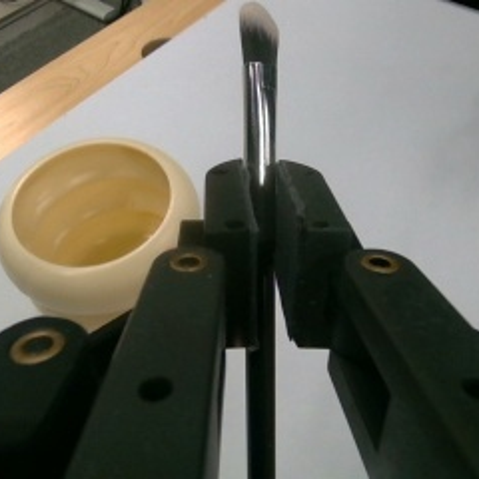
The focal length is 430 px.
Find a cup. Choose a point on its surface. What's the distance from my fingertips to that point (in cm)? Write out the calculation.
Where the fingertips would meet: at (254, 220), depth ≈ 10.8 cm
Cup: at (96, 206), depth ≈ 27.2 cm
Forward = object depth − fingertip depth = 27.2 − 10.8 = 16.4 cm
Right of the fingertips ≈ -9.2 cm
Down from the fingertips ≈ -1.6 cm
Straight-line distance = √(forward² + right² + down²) = √(16.4² + (-9.2)² + (-1.6)²) = 18.9 cm
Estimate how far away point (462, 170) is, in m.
0.357
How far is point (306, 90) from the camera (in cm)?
40.8
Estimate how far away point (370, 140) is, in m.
0.373
